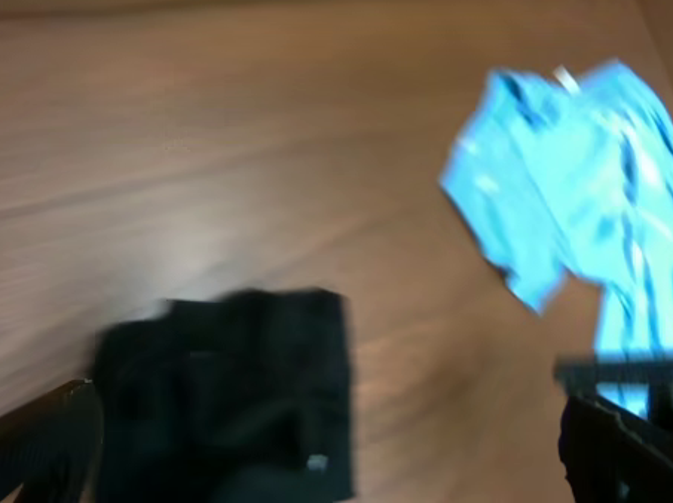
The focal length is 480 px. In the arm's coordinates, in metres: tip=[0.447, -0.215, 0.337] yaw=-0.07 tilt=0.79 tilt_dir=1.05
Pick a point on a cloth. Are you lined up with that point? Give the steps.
Cloth: at (222, 376)
Spot straight below the gripper: (173, 367)
Error right in the image ~ 0.034 m
Error up in the image ~ -0.006 m
Image right, in the arm's axes = (cos(yaw), sin(yaw)) = (cos(-0.07), sin(-0.07)) = (0.998, -0.070)
Image up, in the arm's axes = (-sin(yaw), cos(yaw)) = (0.070, 0.998)
Move = error right * image right + error up * image up = 0.034 * (0.998, -0.070) + (-0.006) * (0.070, 0.998) = (0.034, -0.008) m
Goal = tip + move = (0.447, -0.215) + (0.034, -0.008) = (0.481, -0.223) m
Distance to move = sqrt(0.034**2 + (-0.008)**2) = 0.035 m
Lined up (within 0.02 m)? 0.035 >= 0.02, so no
